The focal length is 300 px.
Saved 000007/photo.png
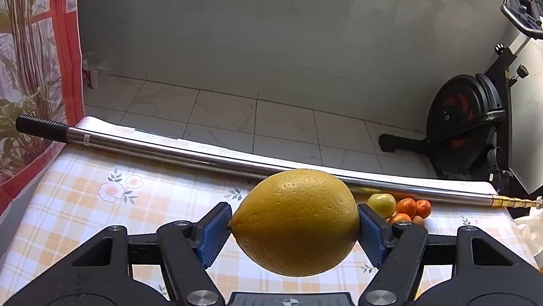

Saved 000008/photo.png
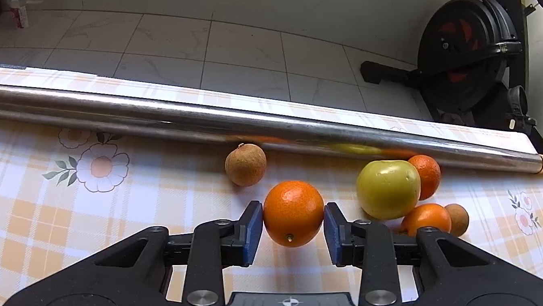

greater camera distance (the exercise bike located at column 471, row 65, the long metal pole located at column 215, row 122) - the exercise bike
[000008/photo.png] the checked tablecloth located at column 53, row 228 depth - 138 mm
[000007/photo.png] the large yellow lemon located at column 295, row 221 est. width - 54 mm
